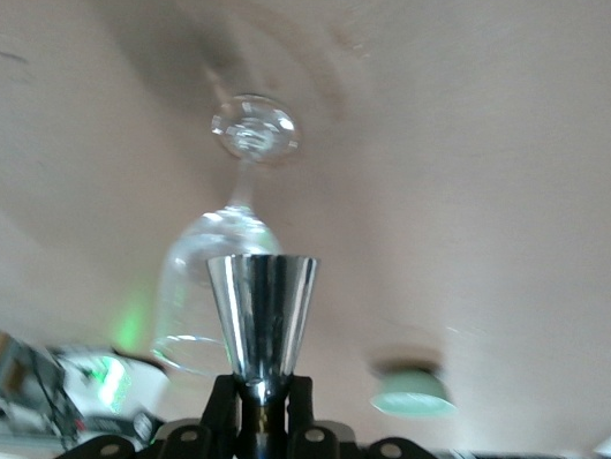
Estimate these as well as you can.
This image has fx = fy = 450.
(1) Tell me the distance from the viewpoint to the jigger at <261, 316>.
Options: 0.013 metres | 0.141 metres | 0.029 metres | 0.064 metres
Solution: 0.141 metres
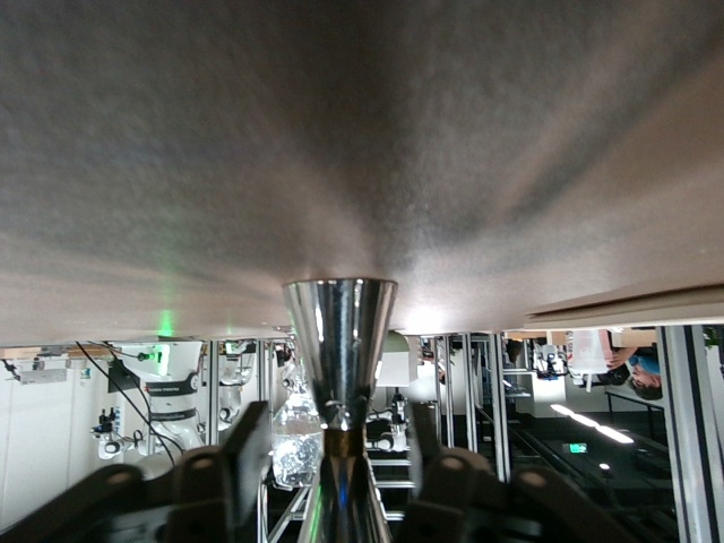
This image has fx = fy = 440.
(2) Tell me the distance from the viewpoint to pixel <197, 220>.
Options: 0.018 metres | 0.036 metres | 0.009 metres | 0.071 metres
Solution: 0.071 metres
